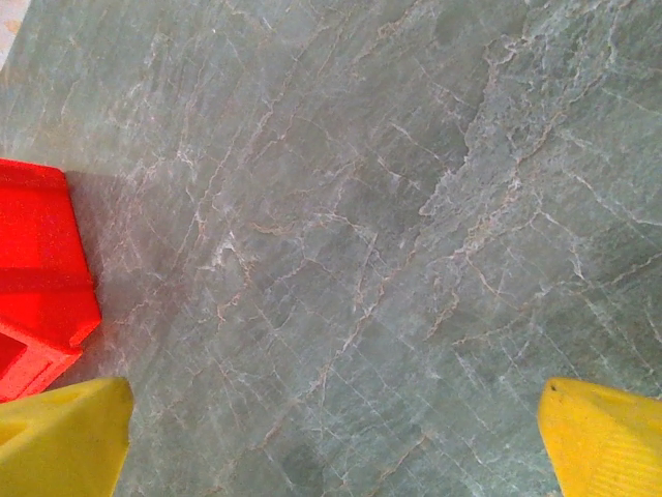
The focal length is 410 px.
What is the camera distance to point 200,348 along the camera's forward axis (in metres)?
0.234

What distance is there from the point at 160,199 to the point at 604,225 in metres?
0.240

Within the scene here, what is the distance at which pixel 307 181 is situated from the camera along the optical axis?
0.192 m

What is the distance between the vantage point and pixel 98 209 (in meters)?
0.308

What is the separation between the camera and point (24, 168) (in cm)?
30.6

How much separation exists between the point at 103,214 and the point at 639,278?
0.324m

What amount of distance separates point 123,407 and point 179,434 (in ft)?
0.581

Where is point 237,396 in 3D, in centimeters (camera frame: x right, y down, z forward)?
(-5.2, 8.1, 21.5)

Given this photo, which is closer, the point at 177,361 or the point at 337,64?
the point at 337,64

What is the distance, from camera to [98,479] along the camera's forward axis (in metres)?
0.081

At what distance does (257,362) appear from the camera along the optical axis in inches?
8.18

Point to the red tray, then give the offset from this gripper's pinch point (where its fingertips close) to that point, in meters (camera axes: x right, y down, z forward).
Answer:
[41, 269], offset (-0.202, -0.018, 0.182)

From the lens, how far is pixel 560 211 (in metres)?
0.132

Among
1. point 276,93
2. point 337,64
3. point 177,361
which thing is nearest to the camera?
point 337,64

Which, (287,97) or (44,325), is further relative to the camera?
(44,325)

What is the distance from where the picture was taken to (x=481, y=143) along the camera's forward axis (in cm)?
14.7

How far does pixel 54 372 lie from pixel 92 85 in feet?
0.720

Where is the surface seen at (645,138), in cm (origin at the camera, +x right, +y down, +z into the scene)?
(9.3, -3.2, 12.0)
